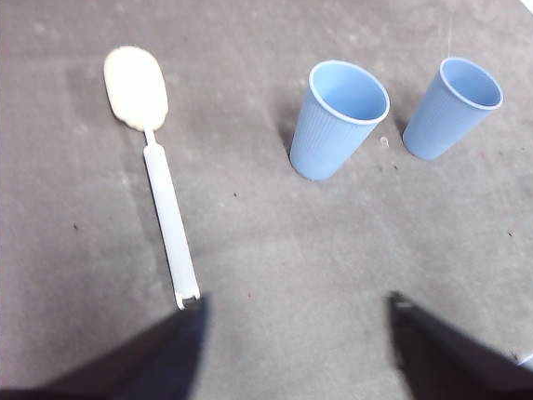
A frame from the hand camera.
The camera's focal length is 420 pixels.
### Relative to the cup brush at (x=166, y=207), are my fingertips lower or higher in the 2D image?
lower

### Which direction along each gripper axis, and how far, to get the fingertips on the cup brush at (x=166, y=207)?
left: 0.118 meters, then down: 0.048 meters, then forward: 0.241 meters

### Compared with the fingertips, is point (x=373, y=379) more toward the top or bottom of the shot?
bottom

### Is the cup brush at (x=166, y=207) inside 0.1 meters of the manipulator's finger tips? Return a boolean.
false

